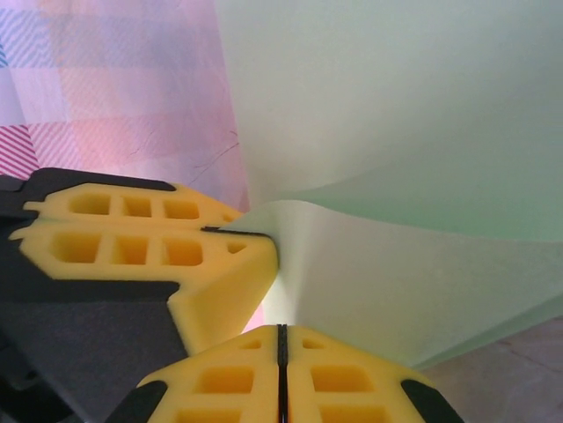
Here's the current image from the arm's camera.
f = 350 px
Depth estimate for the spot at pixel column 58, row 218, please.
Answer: 8.5 centimeters
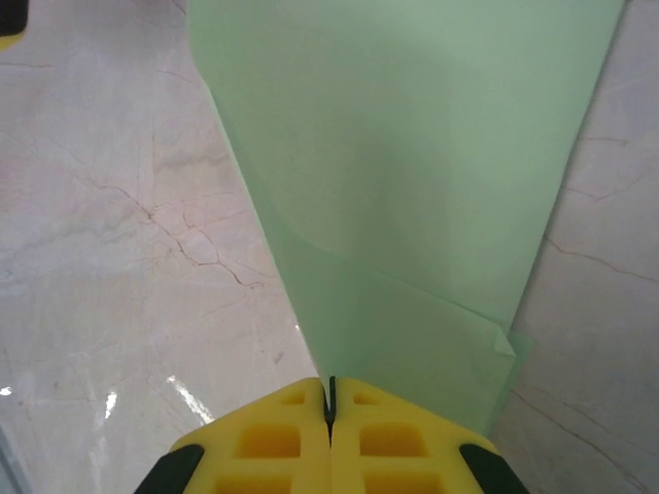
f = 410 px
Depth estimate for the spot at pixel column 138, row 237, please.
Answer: 15.6 centimeters
